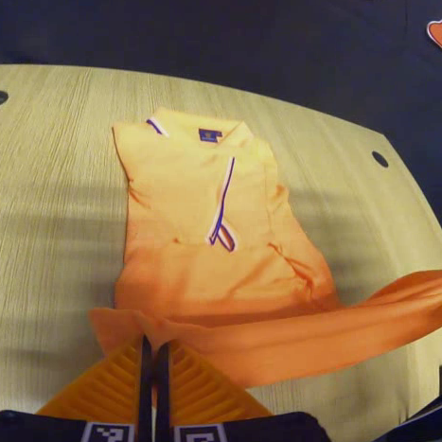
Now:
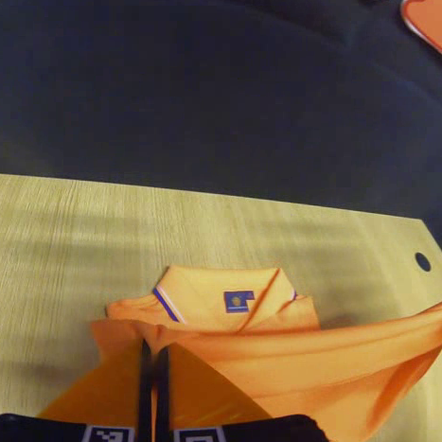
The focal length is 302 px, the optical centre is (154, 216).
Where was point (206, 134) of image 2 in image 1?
[188, 36]
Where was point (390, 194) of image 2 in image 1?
[343, 99]
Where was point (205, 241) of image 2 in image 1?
[187, 107]
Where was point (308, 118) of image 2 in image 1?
[258, 26]
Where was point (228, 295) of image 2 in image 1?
[202, 131]
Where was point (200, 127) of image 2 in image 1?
[183, 30]
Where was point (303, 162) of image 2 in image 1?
[260, 60]
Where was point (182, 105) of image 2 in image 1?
[170, 15]
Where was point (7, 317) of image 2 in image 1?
[44, 136]
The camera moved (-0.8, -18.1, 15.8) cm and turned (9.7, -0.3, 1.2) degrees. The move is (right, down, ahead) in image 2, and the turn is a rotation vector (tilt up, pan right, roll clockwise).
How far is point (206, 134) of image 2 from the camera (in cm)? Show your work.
Same point in image 1: (188, 36)
Lens distortion: too large to triangulate
Depth by eye ≈ 37.0 cm
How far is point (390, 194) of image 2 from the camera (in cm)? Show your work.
Same point in image 1: (343, 99)
Lens distortion: too large to triangulate
Depth by eye ≈ 46.1 cm
